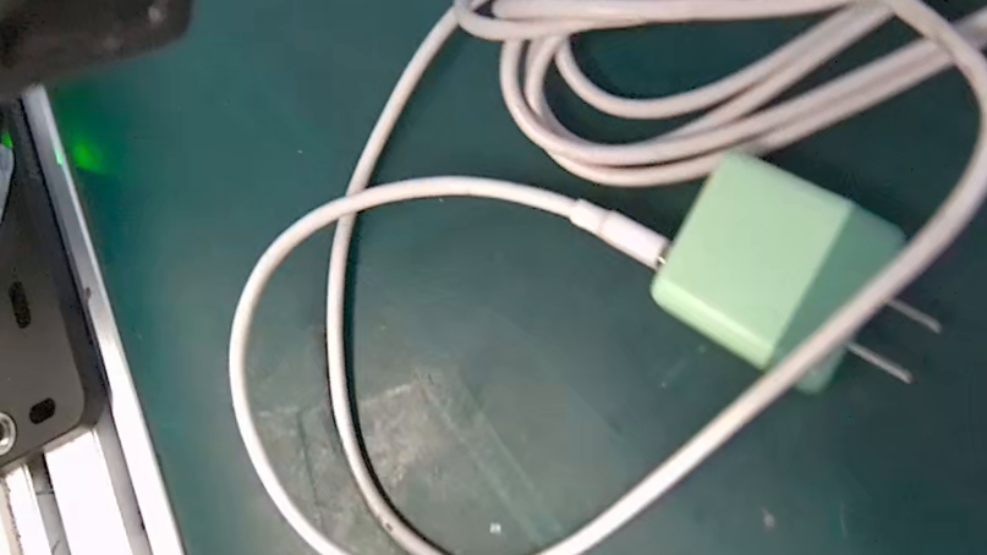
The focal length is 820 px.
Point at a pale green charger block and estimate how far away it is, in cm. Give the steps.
Pixel: (772, 254)
Edge pixels: (686, 215), (841, 305)
Span in pixels = √((841 − 686)² + (305 − 215)²) = 179 px
Actual span ≈ 4.1 cm
Depth = focal length × actual span / span in pixels = 820 × 4.1 / 179 = 18.8 cm
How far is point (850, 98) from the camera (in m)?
0.214
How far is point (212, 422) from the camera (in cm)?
26.4
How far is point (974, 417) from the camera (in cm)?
20.5
